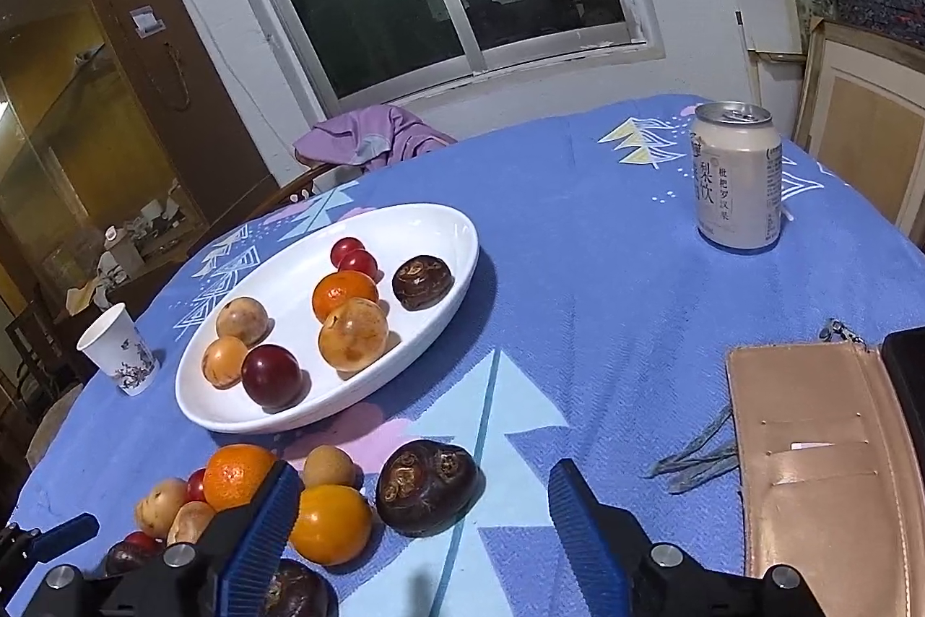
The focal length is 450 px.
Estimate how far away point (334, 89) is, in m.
1.38
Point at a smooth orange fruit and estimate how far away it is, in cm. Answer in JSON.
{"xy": [236, 471], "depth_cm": 20.1}
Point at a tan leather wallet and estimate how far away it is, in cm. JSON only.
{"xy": [806, 393], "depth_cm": 14.8}
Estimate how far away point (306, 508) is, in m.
0.18
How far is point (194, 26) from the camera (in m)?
1.06
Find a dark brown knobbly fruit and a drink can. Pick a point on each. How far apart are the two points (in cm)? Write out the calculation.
Dark brown knobbly fruit: at (424, 487), depth ≈ 18.1 cm
Drink can: at (734, 135), depth ≈ 19.2 cm
Difference in the image plane ≈ 25.8 cm
Depth difference = 19.2 - 18.1 = 1.1 cm
Straight-line distance = √(difference in the image plane² + depth difference²) = √(25.8² + 1.1²) = 25.8 cm
